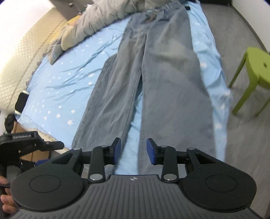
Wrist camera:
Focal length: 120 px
### depth from camera for the light blue bed sheet near (67,87)
606 mm

### i need the depth for the grey quilt near (104,22)
733 mm

### The light blue bed sheet near (67,87) from the grey quilt near (104,22), distance?
554 mm

